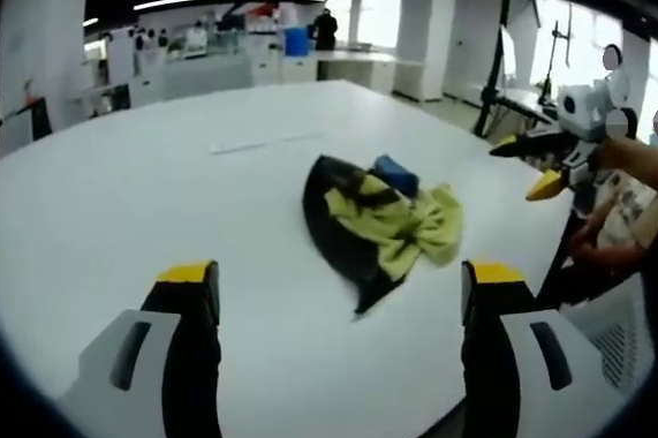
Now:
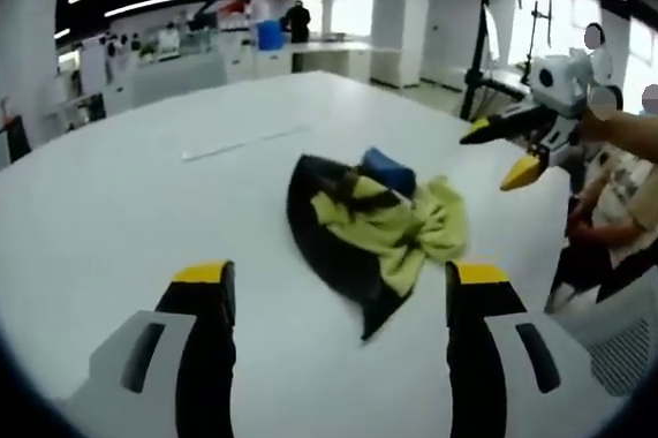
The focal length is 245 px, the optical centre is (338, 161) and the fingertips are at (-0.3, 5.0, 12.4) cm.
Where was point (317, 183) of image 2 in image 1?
[330, 180]
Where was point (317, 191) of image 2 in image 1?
[330, 188]
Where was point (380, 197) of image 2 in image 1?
[383, 194]
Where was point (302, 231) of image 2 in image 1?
[314, 221]
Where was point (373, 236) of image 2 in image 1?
[376, 228]
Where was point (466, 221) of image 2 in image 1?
[461, 225]
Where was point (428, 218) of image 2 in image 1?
[425, 217]
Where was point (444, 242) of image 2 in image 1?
[438, 240]
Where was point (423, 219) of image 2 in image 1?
[421, 218]
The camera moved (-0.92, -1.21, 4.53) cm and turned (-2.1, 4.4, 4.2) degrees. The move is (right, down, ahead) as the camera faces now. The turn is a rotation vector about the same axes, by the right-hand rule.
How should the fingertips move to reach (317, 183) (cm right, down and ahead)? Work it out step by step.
Match in image 1: (330, 180)
Lens distortion: small
Corrected for the turn = (330, 180) rotated by (2.1, -4.4, -4.2) degrees = (312, 172)
Disparity in y = 172 - 183 = -11 px
Pixels from centre = 172 - 161 = 11 px
Depth = (focal length * move down - pixels from centre * move ahead) / disparity = (245 * (-1.21) - 11 * 4.53) / (-11) = (-296.45 - 49.83) / (-11) = -346.28 / (-11) = 31.5 cm
Right of the camera = (x - centre x) * depth / focal length = (317 - 338) * 31.5 / 245 = -2.7 cm
Down from the camera = (y - centre y) * depth / focal length = (183 - 161) * 31.5 / 245 = 2.8 cm
From the fingertips = (right, down, depth) - fingertips = (-2.7, 2.8, 31.5) - (-0.3, 5.0, 12.4) = (-2.4, -2.2, 19.1) cm
Between the fingers? no
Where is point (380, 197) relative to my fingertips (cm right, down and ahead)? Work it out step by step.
Match in image 1: (383, 194)
Lens distortion: small
Corrected for the turn = (383, 194) rotated by (2.1, -4.4, -4.2) degrees = (366, 182)
Disparity in y = 182 - 197 = -15 px
Pixels from centre = 182 - 161 = 21 px
Depth = (focal length * move down - pixels from centre * move ahead) / disparity = (245 * (-1.21) - 21 * 4.53) / (-15) = (-296.45 - 95.13) / (-15) = -391.58 / (-15) = 26.1 cm
Right of the camera = (x - centre x) * depth / focal length = (380 - 338) * 26.1 / 245 = 4.5 cm
Down from the camera = (y - centre y) * depth / focal length = (197 - 161) * 26.1 / 245 = 3.8 cm
From the fingertips = (right, down, depth) - fingertips = (4.5, 3.8, 26.1) - (-0.3, 5.0, 12.4) = (4.8, -1.2, 13.7) cm
Between the fingers? no
